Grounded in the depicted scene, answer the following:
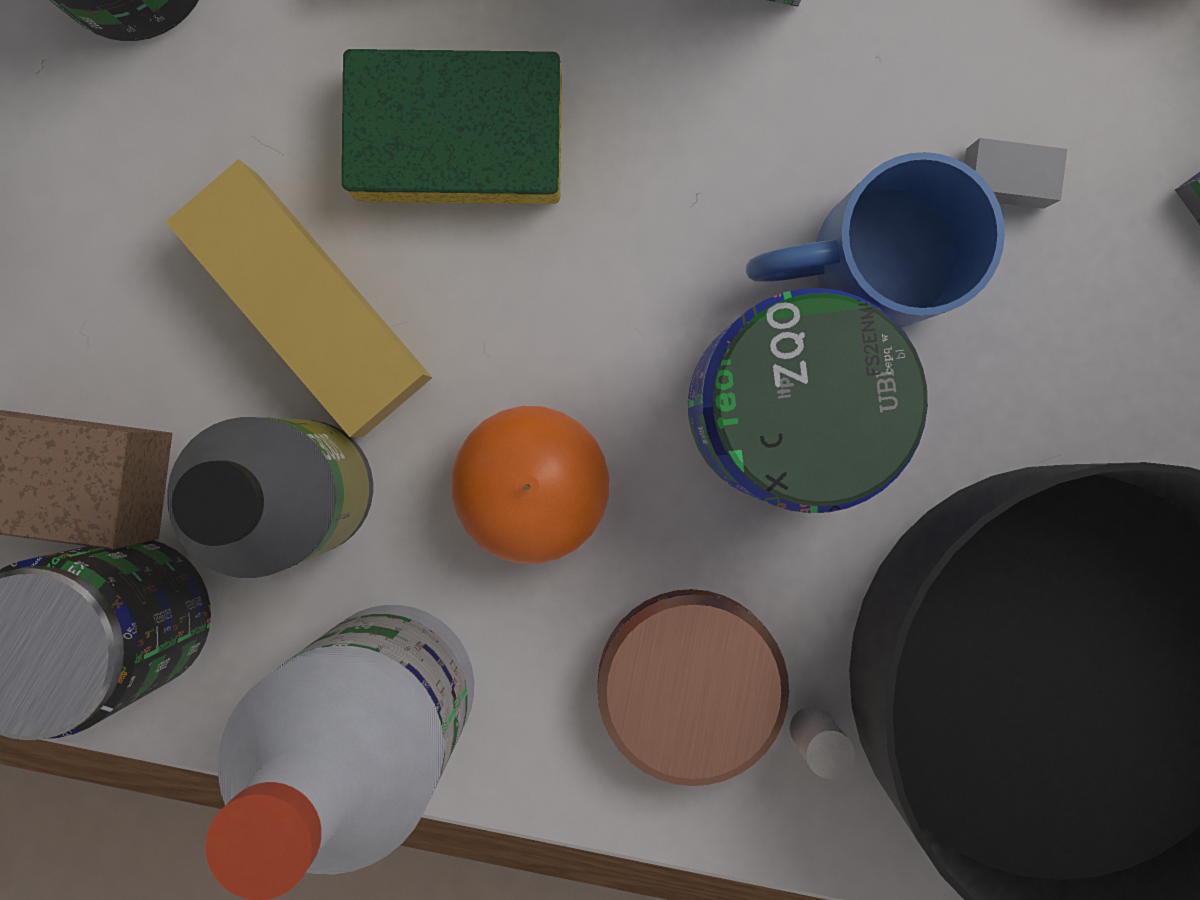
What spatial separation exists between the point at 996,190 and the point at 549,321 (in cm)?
20.9

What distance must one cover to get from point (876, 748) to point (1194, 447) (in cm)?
21.5

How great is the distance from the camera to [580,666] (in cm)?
77.2

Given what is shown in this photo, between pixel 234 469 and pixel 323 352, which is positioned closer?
pixel 234 469

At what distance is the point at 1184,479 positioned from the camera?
2.227 feet

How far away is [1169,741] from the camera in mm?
768

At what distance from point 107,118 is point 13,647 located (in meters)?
0.270

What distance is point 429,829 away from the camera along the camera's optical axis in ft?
4.569

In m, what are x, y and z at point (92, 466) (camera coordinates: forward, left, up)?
(0.696, 0.212, -0.007)

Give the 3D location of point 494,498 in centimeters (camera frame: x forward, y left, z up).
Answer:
(70.8, 4.5, -2.1)

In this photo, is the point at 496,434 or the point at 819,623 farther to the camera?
the point at 819,623

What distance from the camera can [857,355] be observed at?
632 mm

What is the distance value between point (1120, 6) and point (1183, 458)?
0.210 meters

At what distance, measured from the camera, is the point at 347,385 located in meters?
0.728

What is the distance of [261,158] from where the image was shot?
77.0cm

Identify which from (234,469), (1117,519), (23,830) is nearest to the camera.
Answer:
(234,469)

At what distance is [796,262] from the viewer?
27.35 inches
